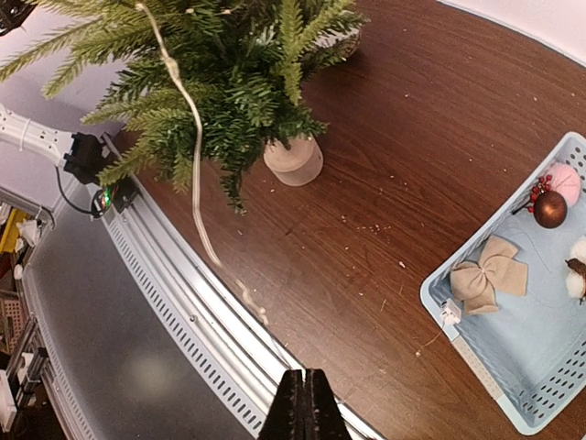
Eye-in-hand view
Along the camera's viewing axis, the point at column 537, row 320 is 11.4 inches out.
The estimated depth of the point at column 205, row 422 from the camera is 15.1 inches.
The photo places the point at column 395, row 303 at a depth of 14.3 inches.
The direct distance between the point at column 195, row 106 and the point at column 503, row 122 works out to 16.8 inches.
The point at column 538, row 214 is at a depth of 12.0 inches.
